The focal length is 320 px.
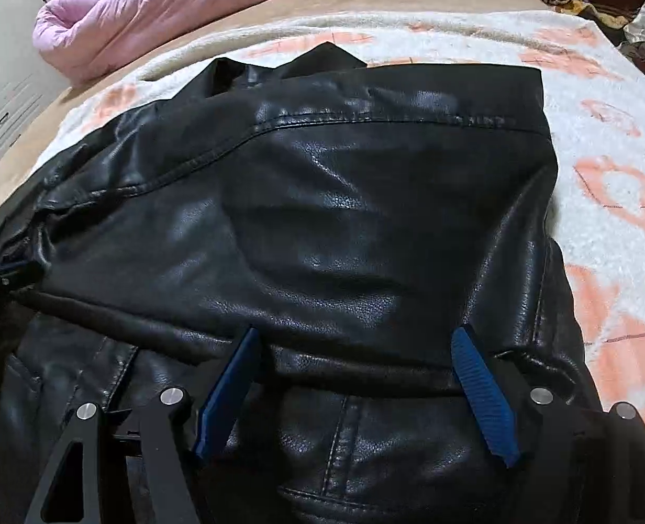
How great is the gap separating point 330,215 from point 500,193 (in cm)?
7.5

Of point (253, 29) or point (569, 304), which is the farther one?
point (253, 29)

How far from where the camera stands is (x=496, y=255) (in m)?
0.11

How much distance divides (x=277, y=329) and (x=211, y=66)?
28.7cm

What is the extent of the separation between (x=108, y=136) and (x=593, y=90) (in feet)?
1.64

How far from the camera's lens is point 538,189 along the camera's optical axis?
11.7cm

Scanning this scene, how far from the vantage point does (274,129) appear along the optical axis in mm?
155

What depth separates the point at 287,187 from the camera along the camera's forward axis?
0.14 metres

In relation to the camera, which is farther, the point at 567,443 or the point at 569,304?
the point at 569,304

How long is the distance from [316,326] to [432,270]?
0.05 m

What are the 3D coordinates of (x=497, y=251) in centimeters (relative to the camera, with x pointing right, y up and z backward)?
(6.9, 0.4, -11.5)

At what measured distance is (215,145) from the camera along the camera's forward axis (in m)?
0.17

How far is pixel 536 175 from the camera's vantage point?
11.9 centimetres

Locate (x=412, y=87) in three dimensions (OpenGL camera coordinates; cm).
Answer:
(4.4, 9.0, -14.3)

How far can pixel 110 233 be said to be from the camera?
0.18 meters

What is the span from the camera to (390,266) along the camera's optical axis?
12.0 cm

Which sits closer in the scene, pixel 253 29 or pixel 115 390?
pixel 115 390

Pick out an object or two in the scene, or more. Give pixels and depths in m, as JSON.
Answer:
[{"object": "jacket", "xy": [358, 199], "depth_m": 0.133}]
